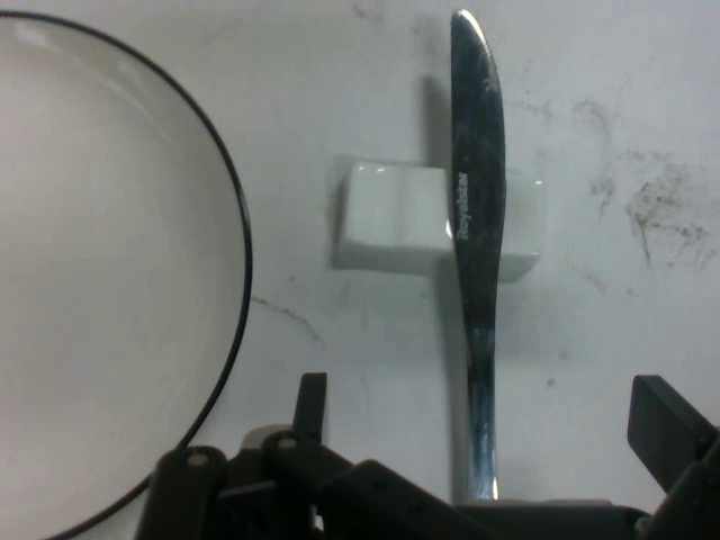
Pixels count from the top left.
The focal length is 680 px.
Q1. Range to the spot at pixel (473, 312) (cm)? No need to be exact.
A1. approx. 23 cm

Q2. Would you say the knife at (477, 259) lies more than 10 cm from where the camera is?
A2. yes

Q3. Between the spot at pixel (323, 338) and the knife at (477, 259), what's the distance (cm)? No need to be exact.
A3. approx. 6 cm

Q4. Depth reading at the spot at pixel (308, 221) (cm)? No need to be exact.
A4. approx. 25 cm

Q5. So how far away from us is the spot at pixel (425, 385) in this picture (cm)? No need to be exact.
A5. approx. 24 cm

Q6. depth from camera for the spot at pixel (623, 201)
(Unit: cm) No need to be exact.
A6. approx. 25 cm

